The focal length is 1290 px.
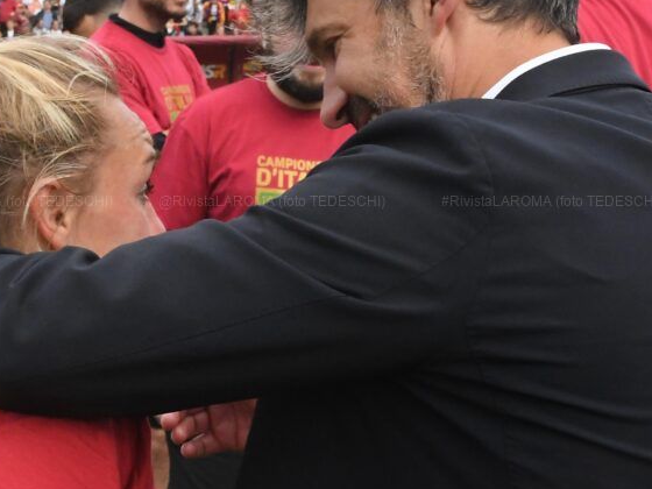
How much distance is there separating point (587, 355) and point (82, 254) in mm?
578

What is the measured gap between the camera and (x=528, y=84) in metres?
1.59

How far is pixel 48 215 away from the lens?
1.88 metres

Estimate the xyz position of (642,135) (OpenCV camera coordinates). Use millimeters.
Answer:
(375, -129, 1514)

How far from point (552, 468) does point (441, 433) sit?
0.13m

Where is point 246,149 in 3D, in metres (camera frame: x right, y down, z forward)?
(-0.26, -0.31, 4.23)

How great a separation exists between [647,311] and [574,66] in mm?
355

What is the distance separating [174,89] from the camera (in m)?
6.14

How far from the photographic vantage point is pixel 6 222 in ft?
6.09

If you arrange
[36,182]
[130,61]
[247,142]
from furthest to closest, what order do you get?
[130,61] → [247,142] → [36,182]

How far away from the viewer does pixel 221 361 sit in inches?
54.8

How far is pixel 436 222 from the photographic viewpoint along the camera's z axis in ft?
4.47

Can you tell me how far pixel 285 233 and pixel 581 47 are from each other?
52cm

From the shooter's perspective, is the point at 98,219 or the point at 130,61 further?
the point at 130,61

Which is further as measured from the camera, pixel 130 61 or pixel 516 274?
pixel 130 61

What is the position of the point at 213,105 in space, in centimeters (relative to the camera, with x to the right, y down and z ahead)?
(-37, -46, 432)

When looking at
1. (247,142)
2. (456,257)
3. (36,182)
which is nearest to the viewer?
(456,257)

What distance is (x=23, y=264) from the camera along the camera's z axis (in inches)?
58.6

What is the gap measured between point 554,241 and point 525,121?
0.50 feet

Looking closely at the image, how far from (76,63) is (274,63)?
492mm

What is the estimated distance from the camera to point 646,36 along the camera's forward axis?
12.0ft

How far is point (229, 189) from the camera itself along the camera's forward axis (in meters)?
4.24

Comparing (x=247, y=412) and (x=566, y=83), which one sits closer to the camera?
(x=566, y=83)
